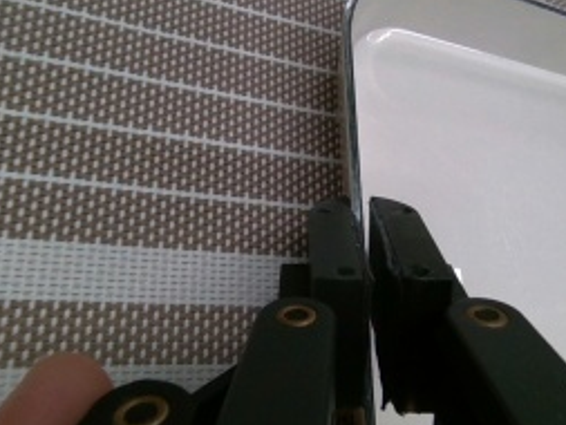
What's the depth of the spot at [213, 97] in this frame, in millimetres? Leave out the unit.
115

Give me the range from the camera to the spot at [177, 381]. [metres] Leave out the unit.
0.095

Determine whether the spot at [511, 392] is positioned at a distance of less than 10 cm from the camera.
yes

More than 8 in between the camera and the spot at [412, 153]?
no

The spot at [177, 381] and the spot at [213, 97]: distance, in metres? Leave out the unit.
0.063

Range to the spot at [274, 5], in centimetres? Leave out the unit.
12.9

